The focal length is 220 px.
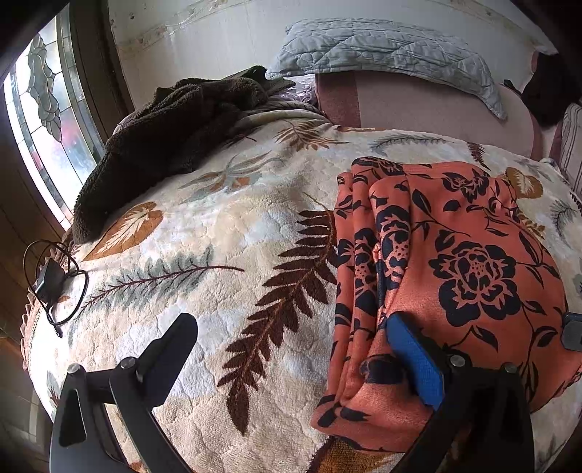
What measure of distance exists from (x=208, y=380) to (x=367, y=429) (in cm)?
10.7

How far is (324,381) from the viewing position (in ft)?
0.407

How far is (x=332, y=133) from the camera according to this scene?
412 mm

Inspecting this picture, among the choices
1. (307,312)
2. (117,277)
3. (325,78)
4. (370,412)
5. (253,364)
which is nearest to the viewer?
(370,412)

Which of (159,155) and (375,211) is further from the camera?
(159,155)

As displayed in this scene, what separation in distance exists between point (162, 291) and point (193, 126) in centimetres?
36.8

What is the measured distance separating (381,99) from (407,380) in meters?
0.587

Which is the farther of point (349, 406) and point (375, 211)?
point (375, 211)

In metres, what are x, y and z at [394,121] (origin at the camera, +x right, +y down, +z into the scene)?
(0.267, -0.331, 0.456)

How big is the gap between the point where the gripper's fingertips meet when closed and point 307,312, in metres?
0.034

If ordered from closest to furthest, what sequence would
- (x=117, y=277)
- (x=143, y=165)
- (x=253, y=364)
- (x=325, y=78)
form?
(x=253, y=364) → (x=117, y=277) → (x=143, y=165) → (x=325, y=78)

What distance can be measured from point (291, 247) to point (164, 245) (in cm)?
15.5

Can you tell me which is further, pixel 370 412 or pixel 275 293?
pixel 275 293

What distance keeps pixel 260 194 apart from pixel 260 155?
0.158 metres

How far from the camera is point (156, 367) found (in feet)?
0.219

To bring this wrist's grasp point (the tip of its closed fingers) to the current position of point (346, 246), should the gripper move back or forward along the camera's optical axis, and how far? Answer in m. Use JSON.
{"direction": "forward", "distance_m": 0.041}

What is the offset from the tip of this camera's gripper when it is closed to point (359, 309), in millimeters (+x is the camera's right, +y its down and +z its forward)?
(40, -1, -10)

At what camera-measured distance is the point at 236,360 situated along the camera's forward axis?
137mm

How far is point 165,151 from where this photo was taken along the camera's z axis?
355 millimetres

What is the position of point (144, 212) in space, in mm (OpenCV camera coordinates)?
(-227, -60, 293)

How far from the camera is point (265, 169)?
1.001ft

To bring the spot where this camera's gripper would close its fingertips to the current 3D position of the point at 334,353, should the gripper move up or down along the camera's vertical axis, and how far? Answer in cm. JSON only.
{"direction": "down", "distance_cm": 2.1}

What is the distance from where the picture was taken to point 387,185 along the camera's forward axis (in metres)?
0.175

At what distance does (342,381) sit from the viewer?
90mm

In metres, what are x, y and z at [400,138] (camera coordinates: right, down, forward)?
(0.232, -0.236, 0.383)

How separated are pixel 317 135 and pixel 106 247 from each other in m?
0.437

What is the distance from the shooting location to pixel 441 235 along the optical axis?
0.141m
